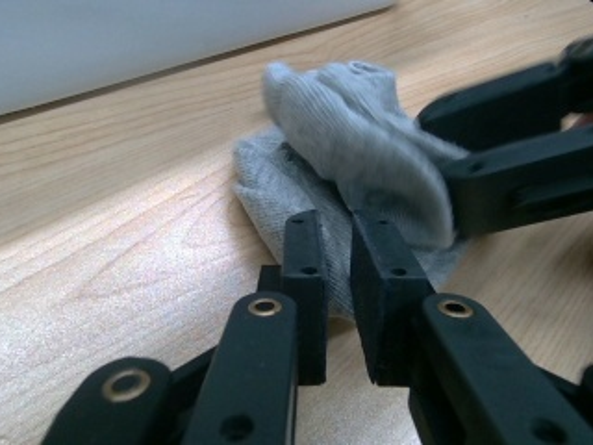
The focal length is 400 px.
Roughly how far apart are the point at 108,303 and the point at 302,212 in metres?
0.056

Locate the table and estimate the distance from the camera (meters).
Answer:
(43, 258), 0.107 meters

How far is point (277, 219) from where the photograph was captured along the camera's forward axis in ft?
0.352

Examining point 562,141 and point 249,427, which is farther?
point 562,141

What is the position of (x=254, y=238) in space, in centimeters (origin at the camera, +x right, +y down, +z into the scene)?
(-1.2, 0.5, 12.1)

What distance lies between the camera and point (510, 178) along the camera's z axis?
0.321 ft

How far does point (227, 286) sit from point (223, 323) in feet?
0.037

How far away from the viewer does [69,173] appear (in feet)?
0.406

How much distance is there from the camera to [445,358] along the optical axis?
5.9cm

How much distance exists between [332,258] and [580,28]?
1.143ft

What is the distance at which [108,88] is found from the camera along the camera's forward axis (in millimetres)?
149

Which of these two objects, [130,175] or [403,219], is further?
[130,175]

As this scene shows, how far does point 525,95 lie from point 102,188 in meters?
0.129

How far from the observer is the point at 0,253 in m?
0.105

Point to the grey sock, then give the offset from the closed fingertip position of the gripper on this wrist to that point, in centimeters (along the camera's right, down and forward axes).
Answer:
(349,147), offset (0.3, -2.6, -1.3)

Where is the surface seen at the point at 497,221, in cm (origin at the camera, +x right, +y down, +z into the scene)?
(5.3, 0.0, 10.6)

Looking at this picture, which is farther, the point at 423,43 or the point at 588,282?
the point at 423,43

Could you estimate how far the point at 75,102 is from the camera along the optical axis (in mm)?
141

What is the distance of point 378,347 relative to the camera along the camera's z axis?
0.075 m
